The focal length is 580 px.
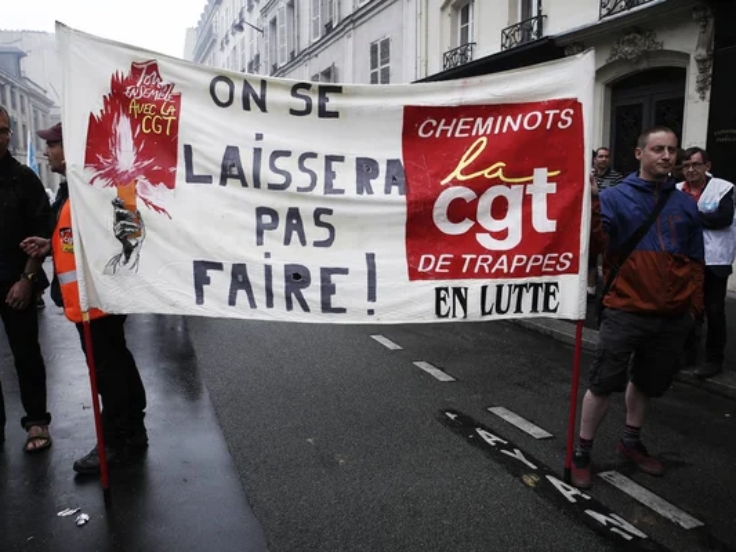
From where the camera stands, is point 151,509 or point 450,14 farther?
point 450,14

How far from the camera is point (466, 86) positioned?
312 cm

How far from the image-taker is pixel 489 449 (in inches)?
148

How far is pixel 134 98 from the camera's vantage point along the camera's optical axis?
287 centimetres

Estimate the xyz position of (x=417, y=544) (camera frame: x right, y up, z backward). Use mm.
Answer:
(230, -1249, -2720)

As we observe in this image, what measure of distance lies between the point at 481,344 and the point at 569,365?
1.02m

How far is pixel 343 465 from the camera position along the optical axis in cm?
352

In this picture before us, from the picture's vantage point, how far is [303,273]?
309 centimetres

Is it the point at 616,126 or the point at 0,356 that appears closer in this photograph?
the point at 0,356

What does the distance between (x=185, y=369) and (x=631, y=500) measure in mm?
3885

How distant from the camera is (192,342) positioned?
6.43 meters

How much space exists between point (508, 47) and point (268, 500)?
12.5 m

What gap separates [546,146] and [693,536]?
2059mm

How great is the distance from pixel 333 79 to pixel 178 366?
786 inches

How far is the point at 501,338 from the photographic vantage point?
6.86 meters

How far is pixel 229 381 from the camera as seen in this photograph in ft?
16.6

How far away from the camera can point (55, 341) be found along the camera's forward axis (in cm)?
666

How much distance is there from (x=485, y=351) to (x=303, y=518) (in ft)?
12.1

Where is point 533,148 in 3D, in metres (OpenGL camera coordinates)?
(0.88, 0.68, -3.14)

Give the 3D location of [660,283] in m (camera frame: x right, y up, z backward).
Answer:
(1.58, -0.04, -3.19)

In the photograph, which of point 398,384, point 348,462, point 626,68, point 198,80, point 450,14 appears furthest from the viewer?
point 450,14

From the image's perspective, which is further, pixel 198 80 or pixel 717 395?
pixel 717 395

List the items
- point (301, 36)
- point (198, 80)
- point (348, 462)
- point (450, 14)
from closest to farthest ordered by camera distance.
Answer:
point (198, 80)
point (348, 462)
point (450, 14)
point (301, 36)
